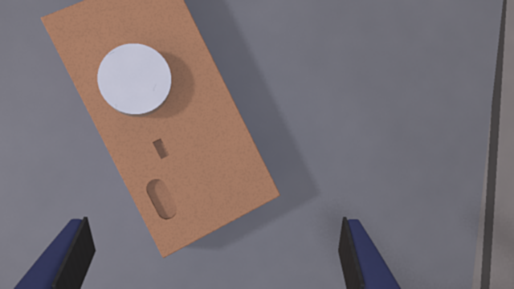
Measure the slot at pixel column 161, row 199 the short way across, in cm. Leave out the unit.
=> 1.0
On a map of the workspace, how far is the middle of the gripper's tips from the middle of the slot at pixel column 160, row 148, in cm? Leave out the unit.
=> 3.4
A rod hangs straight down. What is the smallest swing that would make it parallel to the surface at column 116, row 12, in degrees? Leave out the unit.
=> 90
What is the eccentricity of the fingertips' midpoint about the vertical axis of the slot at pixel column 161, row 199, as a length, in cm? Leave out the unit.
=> 1.8
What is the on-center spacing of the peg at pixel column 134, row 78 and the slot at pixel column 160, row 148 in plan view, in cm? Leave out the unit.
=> 3.4
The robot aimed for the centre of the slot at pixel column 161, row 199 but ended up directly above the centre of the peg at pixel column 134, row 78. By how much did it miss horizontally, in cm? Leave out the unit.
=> 5.8
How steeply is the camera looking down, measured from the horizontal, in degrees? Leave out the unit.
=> 79
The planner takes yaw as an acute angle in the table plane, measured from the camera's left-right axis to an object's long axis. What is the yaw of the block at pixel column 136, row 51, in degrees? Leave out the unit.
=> 63
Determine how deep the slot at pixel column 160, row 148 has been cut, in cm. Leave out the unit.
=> 0.4
